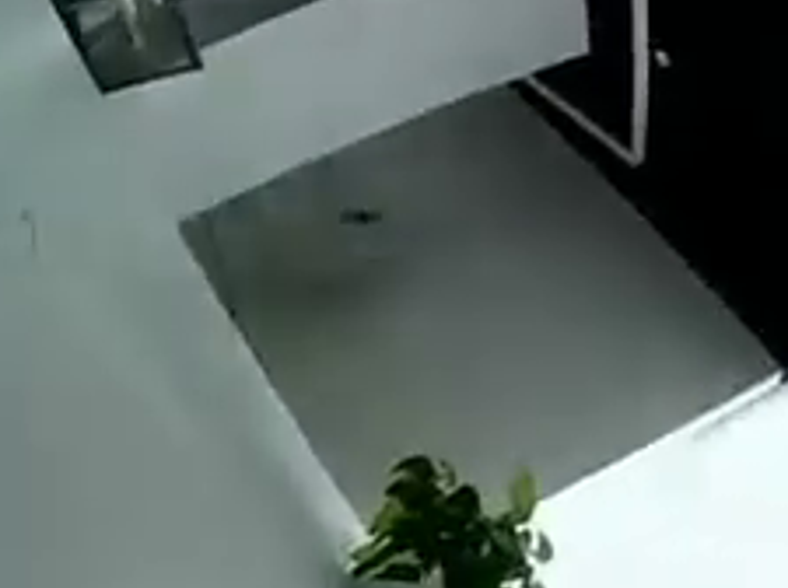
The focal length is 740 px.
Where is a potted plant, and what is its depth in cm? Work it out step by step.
Position in the image: (436, 537)
Endpoints: (356, 552), (542, 585)
Size in the image = √((542 − 356)² + (585 − 552)²) = 189 px
Actual size ≈ 32.0 cm
Distance = focal length × actual size ÷ size in the image = 740 × 32.0 ÷ 189 = 125.3 cm
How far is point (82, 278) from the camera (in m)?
0.535
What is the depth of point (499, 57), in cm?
310.9
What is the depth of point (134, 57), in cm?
188.5
